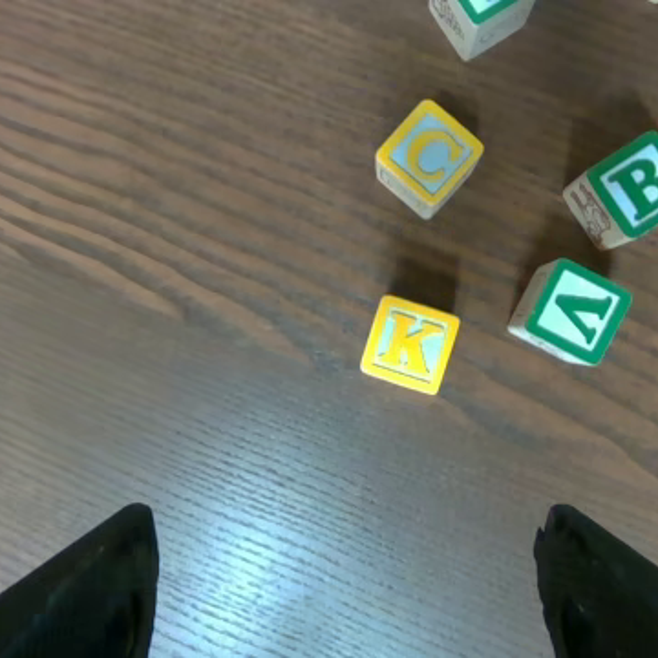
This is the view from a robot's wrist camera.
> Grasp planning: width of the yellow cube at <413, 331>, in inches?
About 1.2 in.
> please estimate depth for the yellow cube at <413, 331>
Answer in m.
About 0.218 m.
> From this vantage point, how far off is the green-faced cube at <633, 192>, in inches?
About 8.4 in.
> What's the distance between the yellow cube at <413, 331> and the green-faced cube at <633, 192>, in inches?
About 3.7 in.
